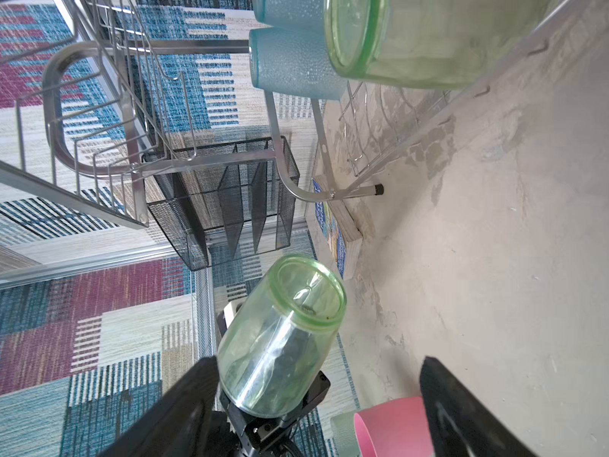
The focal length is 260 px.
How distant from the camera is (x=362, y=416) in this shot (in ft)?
1.150

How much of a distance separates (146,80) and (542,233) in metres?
0.597

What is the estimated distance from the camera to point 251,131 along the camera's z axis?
61.6 cm

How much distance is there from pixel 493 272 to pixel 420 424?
0.781ft

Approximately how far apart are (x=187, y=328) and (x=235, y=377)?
0.698m

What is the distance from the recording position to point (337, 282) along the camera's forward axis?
0.666 ft

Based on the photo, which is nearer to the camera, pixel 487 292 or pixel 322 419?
pixel 487 292

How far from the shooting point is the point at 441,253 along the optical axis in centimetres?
28.9

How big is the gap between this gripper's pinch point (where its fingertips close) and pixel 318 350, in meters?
0.088

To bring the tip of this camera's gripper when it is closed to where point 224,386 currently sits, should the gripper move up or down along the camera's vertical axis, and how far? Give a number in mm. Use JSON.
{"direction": "down", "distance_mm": 62}

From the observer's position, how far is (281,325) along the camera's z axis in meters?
0.168

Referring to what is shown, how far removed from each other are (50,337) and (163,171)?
751 mm

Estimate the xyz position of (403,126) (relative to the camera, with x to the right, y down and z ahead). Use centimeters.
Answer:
(12.5, -12.1, 31.5)

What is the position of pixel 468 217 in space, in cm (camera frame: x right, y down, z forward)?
(16.2, -1.1, 24.5)

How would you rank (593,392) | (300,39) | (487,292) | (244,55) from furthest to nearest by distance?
1. (244,55)
2. (300,39)
3. (487,292)
4. (593,392)

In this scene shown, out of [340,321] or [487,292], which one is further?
[487,292]

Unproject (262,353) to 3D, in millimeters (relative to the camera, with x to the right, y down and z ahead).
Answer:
(-28, 80, 178)

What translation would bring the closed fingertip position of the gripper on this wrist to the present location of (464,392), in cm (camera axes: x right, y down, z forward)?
(4.1, -0.6, -2.4)

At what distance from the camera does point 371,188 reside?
1.263ft

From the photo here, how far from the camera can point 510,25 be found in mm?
117

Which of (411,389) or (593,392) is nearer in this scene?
(593,392)

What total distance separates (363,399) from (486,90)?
2.169 feet

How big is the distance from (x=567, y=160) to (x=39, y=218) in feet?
3.076

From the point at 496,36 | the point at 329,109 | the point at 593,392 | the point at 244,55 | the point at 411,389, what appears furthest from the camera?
the point at 329,109

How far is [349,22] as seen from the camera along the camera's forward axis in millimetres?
127

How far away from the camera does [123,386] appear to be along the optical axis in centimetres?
71.5

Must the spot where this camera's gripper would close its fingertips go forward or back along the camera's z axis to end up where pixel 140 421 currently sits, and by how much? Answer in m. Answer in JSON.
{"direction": "back", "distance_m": 0.028}
